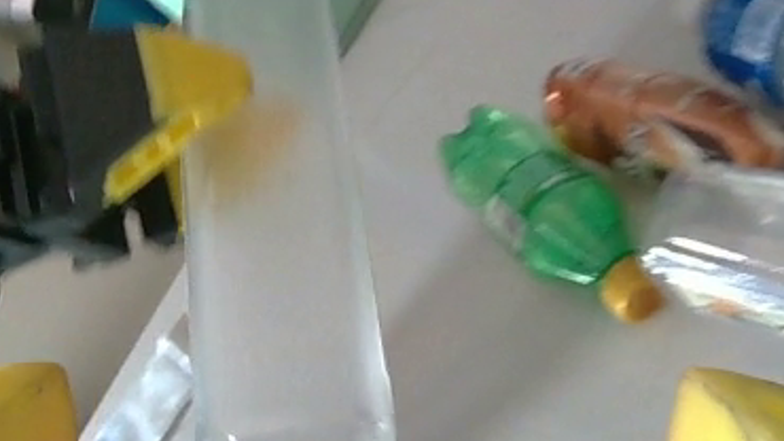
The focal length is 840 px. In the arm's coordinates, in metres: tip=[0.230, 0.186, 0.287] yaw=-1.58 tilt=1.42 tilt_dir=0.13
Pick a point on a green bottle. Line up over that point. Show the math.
Green bottle: at (539, 198)
Spot straight below the gripper: below the picture
Gap right in the picture: about -0.079 m
Gap up in the picture: about 0.249 m
Picture right, in the arm's axes = (cos(yaw), sin(yaw)) = (cos(-1.58), sin(-1.58)) = (-0.009, -1.000)
Picture up, in the arm's axes = (-sin(yaw), cos(yaw)) = (1.000, -0.009)
Move = gap right * picture right + gap up * picture up = -0.079 * (-0.009, -1.000) + 0.249 * (1.000, -0.009) = (0.250, 0.077) m
New position = tip + move = (0.230, 0.186) + (0.250, 0.077) = (0.480, 0.263) m
Distance to move = sqrt(0.250^2 + 0.077^2) = 0.262 m
Lined up already (within 0.02 m)? 0.262 >= 0.02, so no
